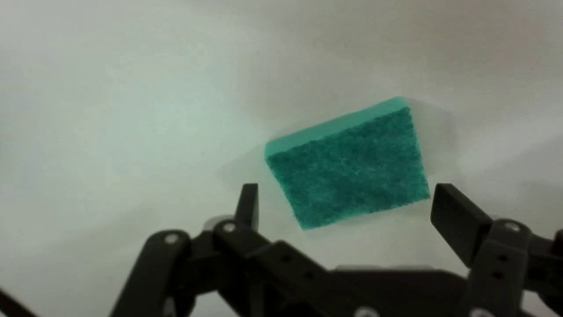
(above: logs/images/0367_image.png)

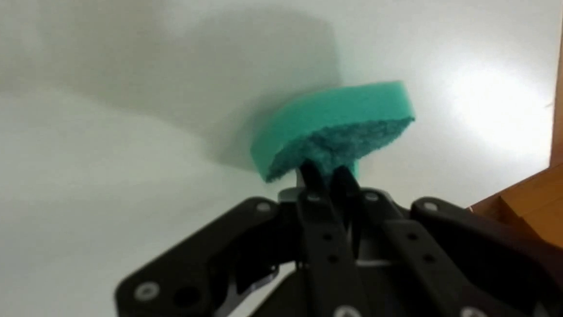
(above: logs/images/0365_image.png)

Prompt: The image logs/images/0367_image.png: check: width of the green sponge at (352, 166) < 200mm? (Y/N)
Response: Y

